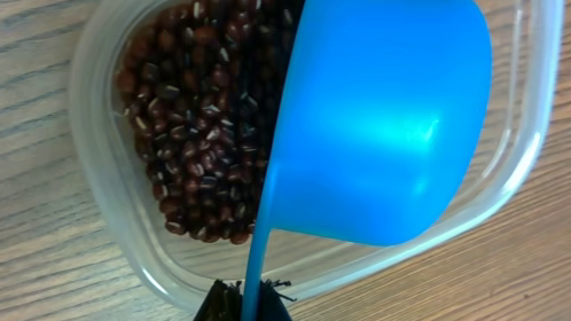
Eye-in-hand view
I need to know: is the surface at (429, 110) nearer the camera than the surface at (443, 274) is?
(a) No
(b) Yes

b

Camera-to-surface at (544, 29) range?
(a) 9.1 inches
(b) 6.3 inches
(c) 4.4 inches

a

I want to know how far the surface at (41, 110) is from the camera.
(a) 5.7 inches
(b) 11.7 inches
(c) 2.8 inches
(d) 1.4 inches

a

